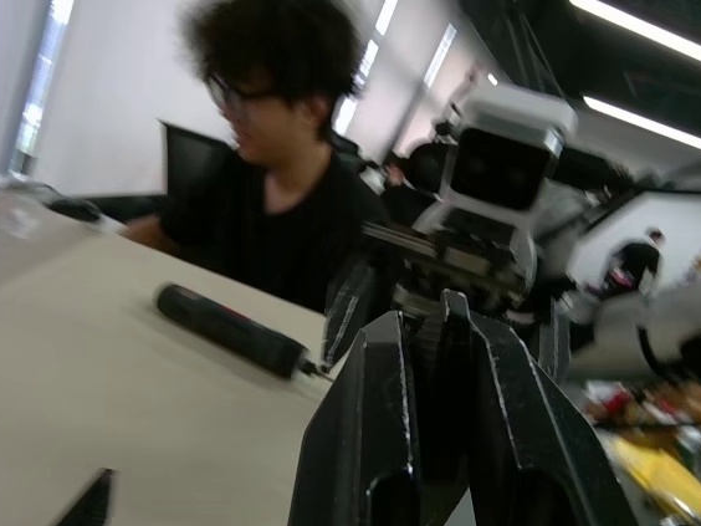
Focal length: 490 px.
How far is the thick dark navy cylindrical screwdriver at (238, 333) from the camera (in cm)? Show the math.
True size ≈ 17.5 cm
Endpoints: (159, 292), (306, 368)
Size in pixels = sqrt((306 - 159)^2 + (368 - 292)^2) = 165 px
Depth = focal length * true size / size in pixels = 490 * 17.5 / 165 = 52.0 cm
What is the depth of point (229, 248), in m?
0.91
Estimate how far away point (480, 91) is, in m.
0.20
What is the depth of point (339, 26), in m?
0.76
